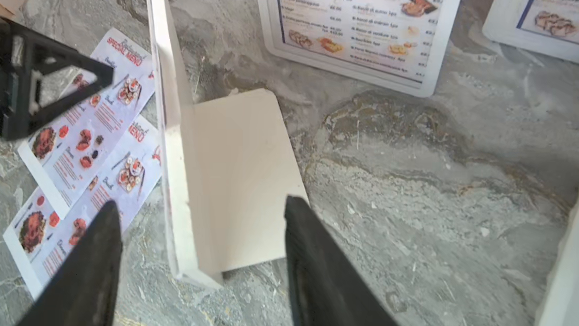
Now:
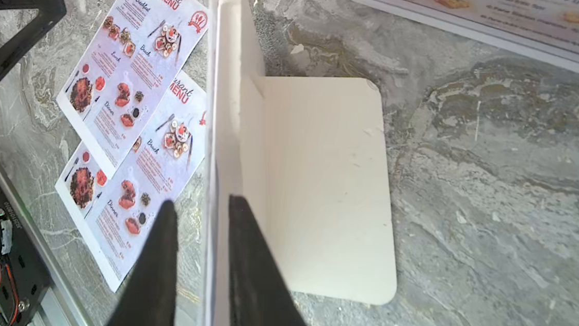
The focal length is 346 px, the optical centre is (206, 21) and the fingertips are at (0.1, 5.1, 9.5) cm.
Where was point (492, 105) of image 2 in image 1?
[366, 123]
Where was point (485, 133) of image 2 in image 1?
[363, 143]
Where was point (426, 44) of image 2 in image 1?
[323, 83]
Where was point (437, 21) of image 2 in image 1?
[327, 64]
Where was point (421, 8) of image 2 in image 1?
[316, 54]
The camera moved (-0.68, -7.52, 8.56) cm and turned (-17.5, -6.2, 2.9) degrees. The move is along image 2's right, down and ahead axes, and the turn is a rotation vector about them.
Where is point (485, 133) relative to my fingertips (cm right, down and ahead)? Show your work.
In image 1: (363, 143)
Lens distortion: small
With the camera's turn undone = (363, 143) rotated by (17.5, 6.2, -2.9) degrees = (404, 27)
Shift in y = 27 - 133 = -106 px
Pixels from centre = 27 - 21 = 6 px
Depth = (focal length × move down - pixels from centre × move ahead) / shift = (346 × (-7.52) - 6 × 8.56) / (-106) = (-2601.92 - 51.36) / (-106) = -2653.28 / (-106) = 25.0 cm
Right of the camera ≈ 20.3 cm
Down from the camera ≈ 7.5 cm
From the fingertips = (right, down, depth) - fingertips = (20.3, 7.5, 25.0) - (0.1, 5.1, 9.5) = (20.2, 2.4, 15.5) cm
Would closing now pinch that exact spot? no
